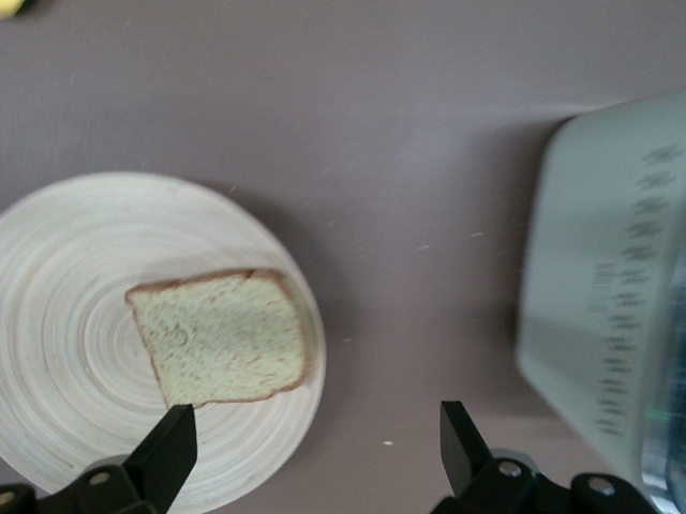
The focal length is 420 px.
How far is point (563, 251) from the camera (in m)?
0.297
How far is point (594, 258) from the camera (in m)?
0.258
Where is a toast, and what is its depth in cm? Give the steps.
Location: (225, 337)
Edges: (148, 352), (310, 323)
Apparent span = √((310 - 148)² + (352 - 323)²) = 165 px
True span ≈ 14.0 cm
Depth = focal length × true span / apparent span = 420 × 14.0 / 165 = 35.6 cm
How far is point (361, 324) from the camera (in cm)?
37.8
